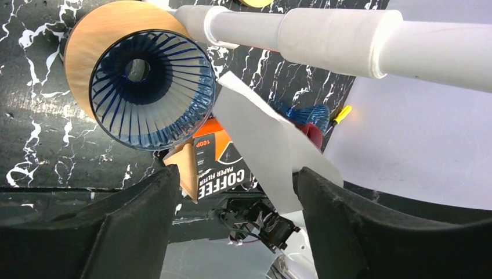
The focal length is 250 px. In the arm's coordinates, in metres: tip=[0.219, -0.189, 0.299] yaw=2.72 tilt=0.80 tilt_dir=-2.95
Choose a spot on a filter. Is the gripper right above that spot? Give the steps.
Filter: pixel (152, 82)
Spot straight below the gripper: (155, 117)
Gap right in the picture ≈ 0.013 m
Gap up in the picture ≈ 0.025 m
Picture right, in the arm's axes = (cos(yaw), sin(yaw)) = (cos(2.72), sin(2.72)) = (-0.912, 0.409)
Picture up, in the arm's axes = (-sin(yaw), cos(yaw)) = (-0.409, -0.912)
Move = gap right * picture right + gap up * picture up = 0.013 * (-0.912, 0.409) + 0.025 * (-0.409, -0.912) = (-0.022, -0.017) m
Goal = tip + move = (0.219, -0.189) + (-0.022, -0.017) = (0.197, -0.206) m
Distance to move = sqrt((-0.022)^2 + (-0.017)^2) = 0.028 m
Lined up (within 0.02 m)? 0.028 >= 0.02, so no
